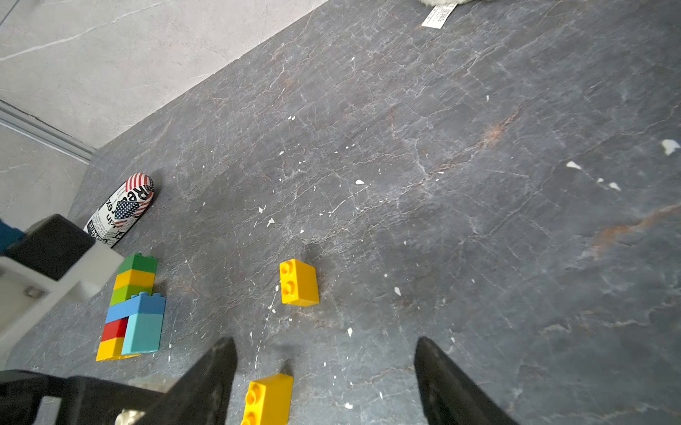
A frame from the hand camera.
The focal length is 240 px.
camera depth of point [534, 355] (meters): 0.148
point [355, 62] distance from lens (meters): 0.317
closer to viewer point [587, 167] vs point [255, 198]: point [587, 167]
camera range to point [519, 91] (meters): 0.211
distance to point [53, 33] minus distance to point [497, 398] (meters): 0.285
point [534, 355] ↔ point [497, 398] distance (meters): 0.034
spatial distance point [53, 33] to point [587, 167] (meters): 0.786
